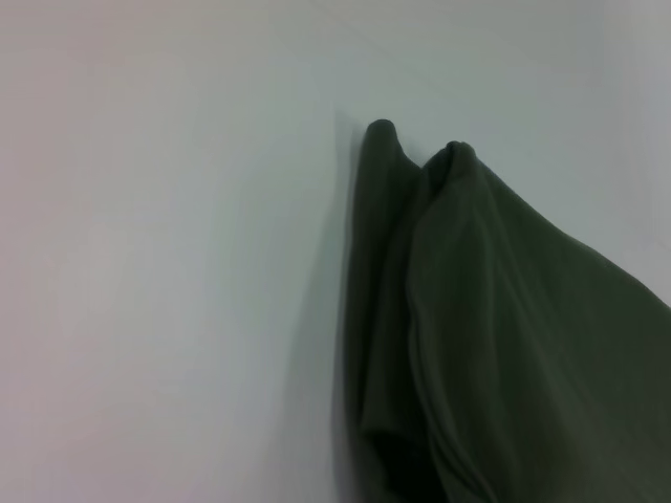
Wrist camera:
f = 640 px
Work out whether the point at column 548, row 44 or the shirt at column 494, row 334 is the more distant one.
the point at column 548, row 44
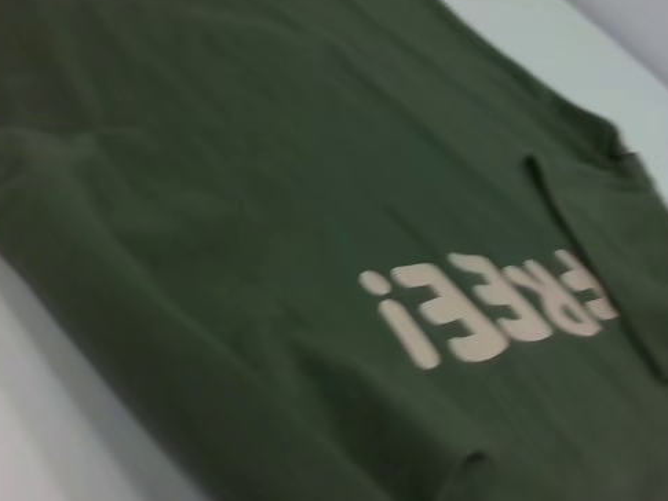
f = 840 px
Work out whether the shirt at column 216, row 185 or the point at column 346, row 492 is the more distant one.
the shirt at column 216, row 185
